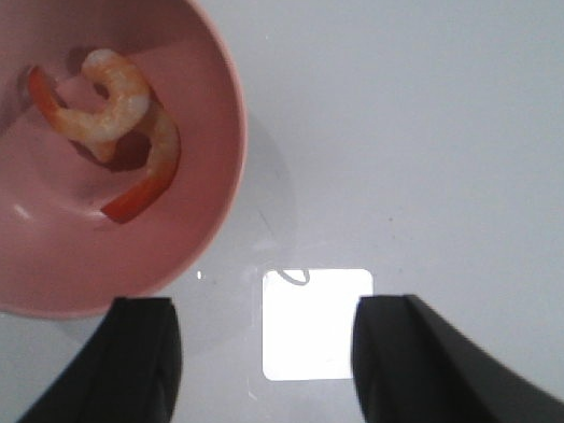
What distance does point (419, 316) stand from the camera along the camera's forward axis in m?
0.10

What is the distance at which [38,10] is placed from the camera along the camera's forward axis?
21.0cm

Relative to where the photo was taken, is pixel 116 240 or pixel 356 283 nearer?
pixel 116 240

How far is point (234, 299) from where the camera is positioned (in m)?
0.26

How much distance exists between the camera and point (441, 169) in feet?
0.88

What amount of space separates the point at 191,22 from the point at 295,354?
0.16 meters

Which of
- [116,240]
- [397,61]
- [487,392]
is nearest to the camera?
[487,392]

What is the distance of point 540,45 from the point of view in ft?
0.89

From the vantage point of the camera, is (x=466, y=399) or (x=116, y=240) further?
(x=116, y=240)

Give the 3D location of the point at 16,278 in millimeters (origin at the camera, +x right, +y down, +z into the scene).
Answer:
(-104, 26, 206)

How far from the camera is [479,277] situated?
274mm

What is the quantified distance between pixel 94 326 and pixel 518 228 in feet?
0.71

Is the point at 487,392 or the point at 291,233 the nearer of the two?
the point at 487,392

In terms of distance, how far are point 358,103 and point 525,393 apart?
0.655 ft

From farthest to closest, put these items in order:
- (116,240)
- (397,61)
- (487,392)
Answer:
(397,61)
(116,240)
(487,392)

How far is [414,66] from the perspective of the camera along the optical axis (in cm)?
26.4

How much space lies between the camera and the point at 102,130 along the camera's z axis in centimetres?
22.6

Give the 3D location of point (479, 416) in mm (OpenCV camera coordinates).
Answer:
(28, 29, 78)

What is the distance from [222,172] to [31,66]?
4.08 inches

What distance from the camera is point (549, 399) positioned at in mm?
78

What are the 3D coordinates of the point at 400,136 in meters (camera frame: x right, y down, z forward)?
(0.059, -0.037, 0.265)

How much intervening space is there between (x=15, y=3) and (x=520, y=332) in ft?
0.91

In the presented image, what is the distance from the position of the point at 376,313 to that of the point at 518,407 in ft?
0.11
